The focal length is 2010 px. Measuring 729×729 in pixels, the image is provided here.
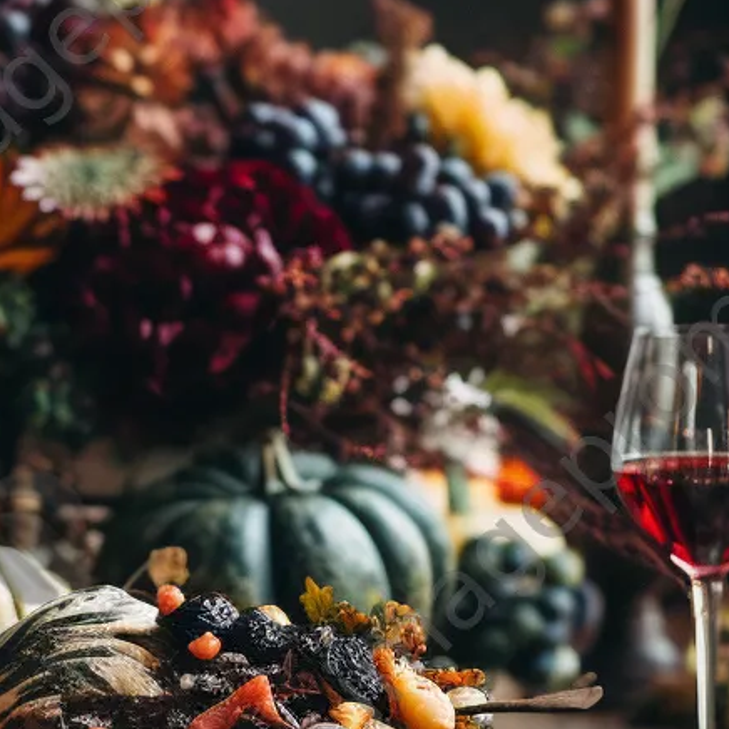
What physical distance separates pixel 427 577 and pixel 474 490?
1.06ft

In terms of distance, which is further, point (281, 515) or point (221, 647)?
point (281, 515)

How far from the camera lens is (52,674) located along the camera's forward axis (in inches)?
44.6

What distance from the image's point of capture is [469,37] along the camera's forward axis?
3.94 meters

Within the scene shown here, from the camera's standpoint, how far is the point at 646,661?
2.00 m

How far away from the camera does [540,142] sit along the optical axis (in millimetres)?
2002

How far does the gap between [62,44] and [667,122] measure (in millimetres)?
642

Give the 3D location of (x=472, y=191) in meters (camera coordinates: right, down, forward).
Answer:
(0.10, -0.16, 1.89)

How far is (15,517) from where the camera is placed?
1780 millimetres

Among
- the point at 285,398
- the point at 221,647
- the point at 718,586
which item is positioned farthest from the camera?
the point at 285,398

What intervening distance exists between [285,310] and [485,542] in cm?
34

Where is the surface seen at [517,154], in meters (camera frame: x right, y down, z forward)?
(0.15, -0.20, 1.97)

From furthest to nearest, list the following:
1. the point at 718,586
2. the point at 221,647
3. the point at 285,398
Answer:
the point at 285,398, the point at 718,586, the point at 221,647

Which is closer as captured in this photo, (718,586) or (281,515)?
(718,586)

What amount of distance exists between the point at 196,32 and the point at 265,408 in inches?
15.0

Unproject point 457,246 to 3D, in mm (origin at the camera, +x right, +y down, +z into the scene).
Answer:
(82, -105, 1813)

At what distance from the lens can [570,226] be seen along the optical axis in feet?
6.35

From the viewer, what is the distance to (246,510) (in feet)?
5.66

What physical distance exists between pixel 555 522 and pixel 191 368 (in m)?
0.38

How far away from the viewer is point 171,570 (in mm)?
1394

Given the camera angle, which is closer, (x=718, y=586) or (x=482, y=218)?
(x=718, y=586)

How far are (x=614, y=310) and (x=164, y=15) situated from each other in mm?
515

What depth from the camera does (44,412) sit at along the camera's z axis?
5.95ft
